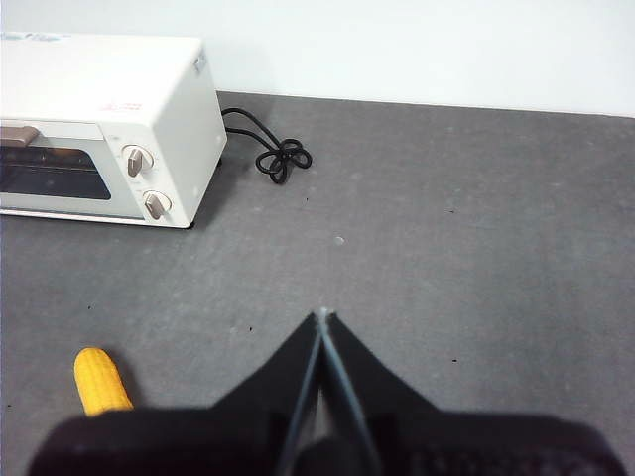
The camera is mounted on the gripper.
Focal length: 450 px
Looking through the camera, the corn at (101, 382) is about 0.476 meters away.
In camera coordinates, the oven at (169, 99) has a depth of 0.539 meters.
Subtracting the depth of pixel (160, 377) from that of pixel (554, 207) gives 0.166 meters.
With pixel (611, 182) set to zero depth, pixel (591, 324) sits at -0.164 meters.
